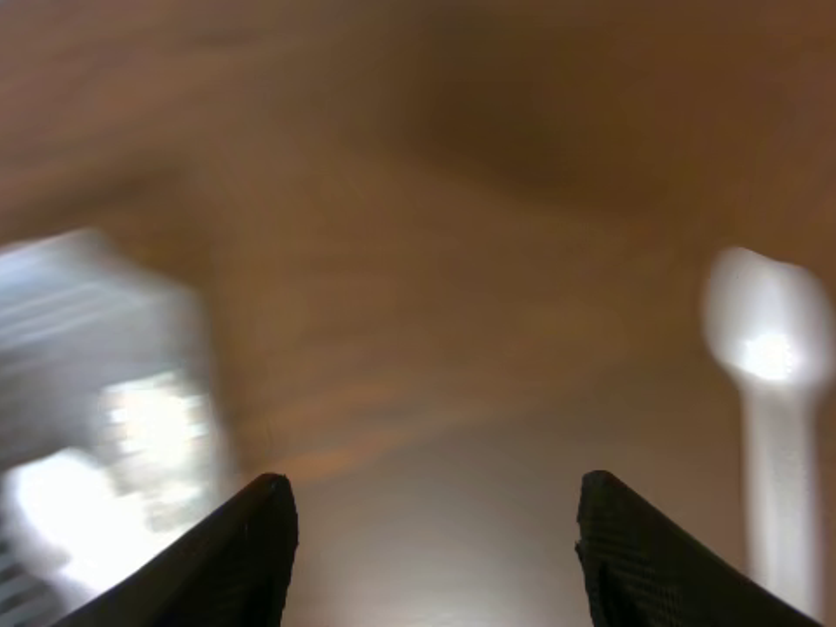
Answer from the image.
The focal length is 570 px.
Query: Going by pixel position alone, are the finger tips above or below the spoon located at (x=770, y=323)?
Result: Below
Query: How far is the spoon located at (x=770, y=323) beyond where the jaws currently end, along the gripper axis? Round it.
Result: Approx. 17 cm
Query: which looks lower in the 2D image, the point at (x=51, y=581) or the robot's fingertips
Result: The point at (x=51, y=581)
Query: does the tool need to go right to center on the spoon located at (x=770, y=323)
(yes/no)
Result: Yes
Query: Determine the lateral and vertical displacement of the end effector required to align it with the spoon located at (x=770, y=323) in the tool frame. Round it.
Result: Right: 16 cm and down: 4 cm
